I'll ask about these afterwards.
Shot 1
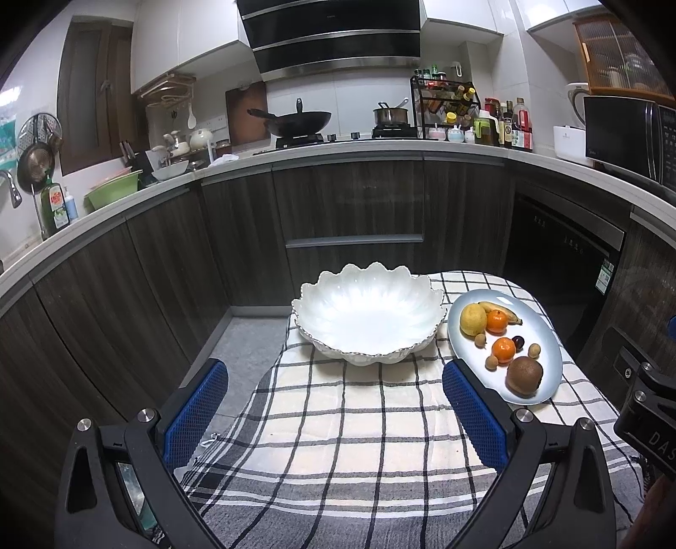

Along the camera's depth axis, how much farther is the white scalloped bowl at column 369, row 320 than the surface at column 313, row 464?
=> approximately 9.7 inches
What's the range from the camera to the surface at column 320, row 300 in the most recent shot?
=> approximately 21.8 inches
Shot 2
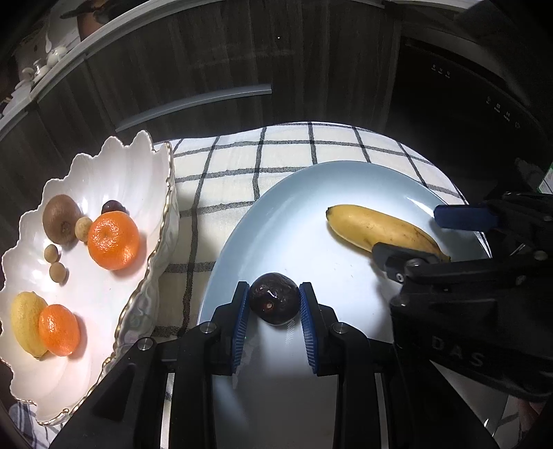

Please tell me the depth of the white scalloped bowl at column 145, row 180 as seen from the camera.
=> approximately 6.9 inches
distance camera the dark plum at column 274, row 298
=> approximately 4.2 inches
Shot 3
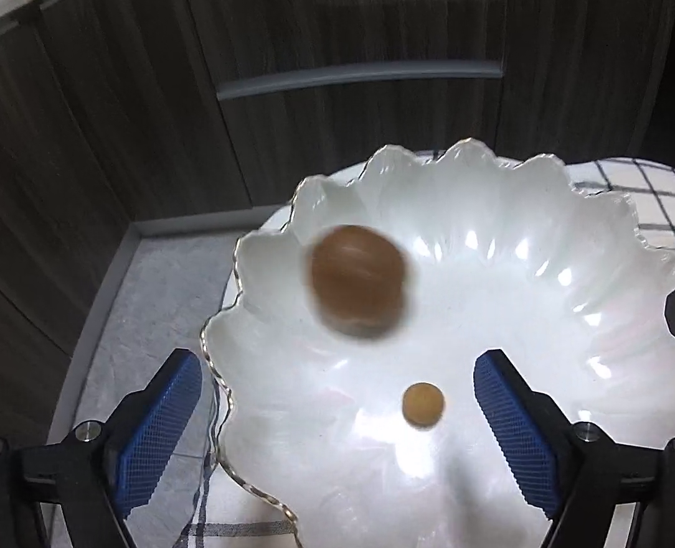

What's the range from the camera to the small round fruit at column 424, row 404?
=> approximately 7.6 inches
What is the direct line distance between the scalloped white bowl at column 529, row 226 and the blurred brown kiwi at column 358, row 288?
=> approximately 5.6 inches
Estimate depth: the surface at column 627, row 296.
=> approximately 8.1 inches
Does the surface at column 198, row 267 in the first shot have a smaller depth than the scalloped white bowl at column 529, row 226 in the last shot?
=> no
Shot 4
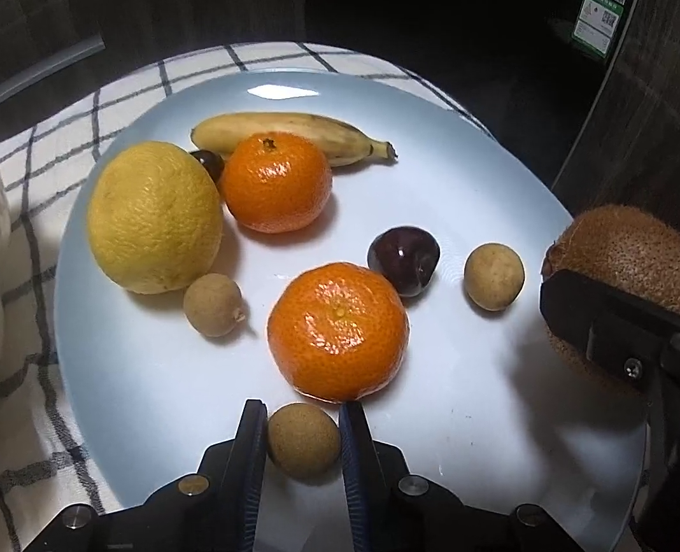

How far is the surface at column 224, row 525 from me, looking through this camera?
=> approximately 2.5 inches
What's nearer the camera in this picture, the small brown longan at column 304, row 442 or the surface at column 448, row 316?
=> the small brown longan at column 304, row 442
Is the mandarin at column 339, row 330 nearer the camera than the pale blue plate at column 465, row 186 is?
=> yes
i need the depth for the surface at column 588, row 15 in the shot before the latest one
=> approximately 20.0 inches
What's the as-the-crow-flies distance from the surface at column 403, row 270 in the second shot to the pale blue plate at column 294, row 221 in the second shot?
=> approximately 3.6 inches
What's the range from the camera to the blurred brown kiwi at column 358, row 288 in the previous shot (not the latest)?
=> approximately 9.0 inches
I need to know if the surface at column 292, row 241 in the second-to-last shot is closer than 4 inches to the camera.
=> no
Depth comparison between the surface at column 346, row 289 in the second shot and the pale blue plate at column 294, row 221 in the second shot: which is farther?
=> the pale blue plate at column 294, row 221 in the second shot
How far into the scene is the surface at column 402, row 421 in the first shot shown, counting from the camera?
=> approximately 12.8 inches
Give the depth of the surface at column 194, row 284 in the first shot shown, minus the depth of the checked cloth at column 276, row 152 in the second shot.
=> 31.6 inches
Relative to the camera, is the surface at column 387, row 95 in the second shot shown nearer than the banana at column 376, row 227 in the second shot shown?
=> no
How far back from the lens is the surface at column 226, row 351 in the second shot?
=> approximately 2.7 inches
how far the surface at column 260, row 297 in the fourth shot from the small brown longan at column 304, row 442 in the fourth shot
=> approximately 2.8 inches
